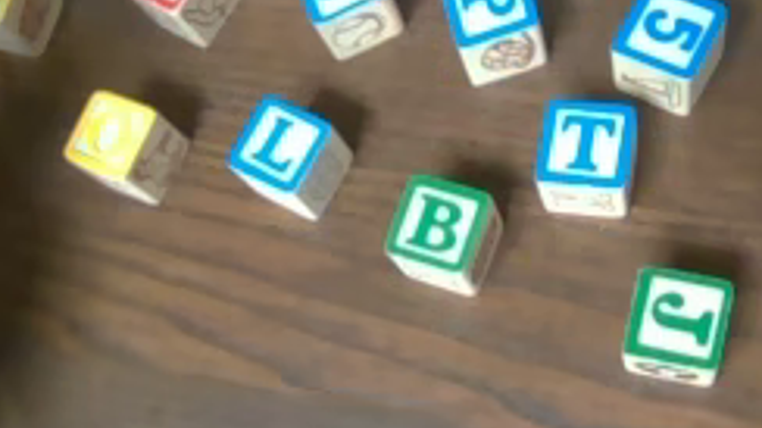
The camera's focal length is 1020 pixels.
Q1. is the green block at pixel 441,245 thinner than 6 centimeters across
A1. Yes.

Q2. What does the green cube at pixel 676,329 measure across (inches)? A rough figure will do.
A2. 1 inch.

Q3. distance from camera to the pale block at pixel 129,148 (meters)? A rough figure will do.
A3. 0.38 meters.

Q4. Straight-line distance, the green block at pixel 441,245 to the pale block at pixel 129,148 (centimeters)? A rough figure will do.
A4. 13 centimeters.

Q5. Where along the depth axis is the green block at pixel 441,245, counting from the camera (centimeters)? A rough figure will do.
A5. 34 centimeters.

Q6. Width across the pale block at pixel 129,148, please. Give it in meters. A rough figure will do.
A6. 0.04 meters.

